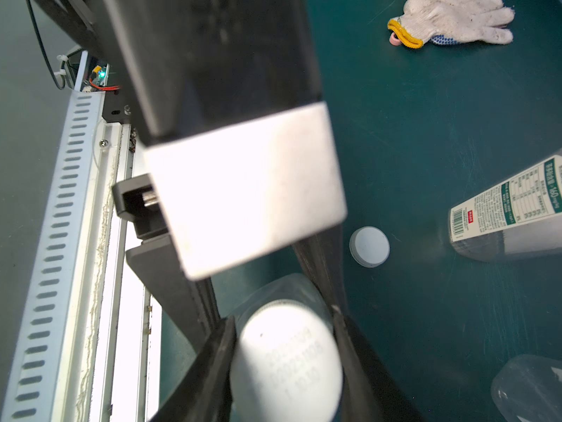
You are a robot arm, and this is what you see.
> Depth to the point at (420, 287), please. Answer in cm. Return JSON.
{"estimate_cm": 26.2}
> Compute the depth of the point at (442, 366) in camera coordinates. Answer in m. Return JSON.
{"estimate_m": 0.239}
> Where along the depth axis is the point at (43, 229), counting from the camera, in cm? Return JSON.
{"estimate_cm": 25.5}
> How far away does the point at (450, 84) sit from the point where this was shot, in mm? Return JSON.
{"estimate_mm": 355}
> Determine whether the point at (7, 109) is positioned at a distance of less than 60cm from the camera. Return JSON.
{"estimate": true}
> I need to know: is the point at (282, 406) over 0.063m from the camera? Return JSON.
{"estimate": true}
